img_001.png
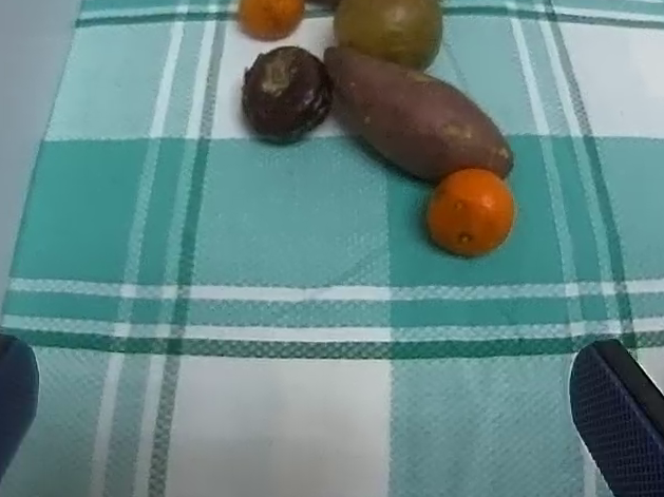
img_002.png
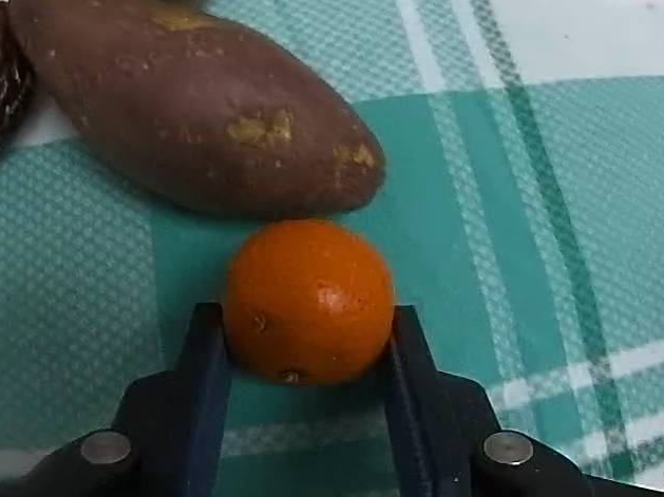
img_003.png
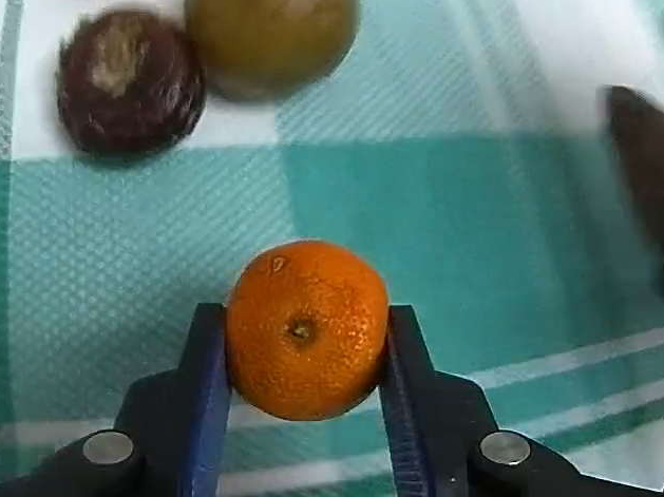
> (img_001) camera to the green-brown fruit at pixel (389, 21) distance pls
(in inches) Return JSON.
{"answer_in": 10.6}
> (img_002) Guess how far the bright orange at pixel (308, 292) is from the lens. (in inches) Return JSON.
{"answer_in": 4.1}
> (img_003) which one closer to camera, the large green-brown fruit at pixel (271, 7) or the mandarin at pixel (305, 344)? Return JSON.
{"answer": "mandarin"}
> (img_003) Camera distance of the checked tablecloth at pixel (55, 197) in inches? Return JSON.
{"answer_in": 6.5}
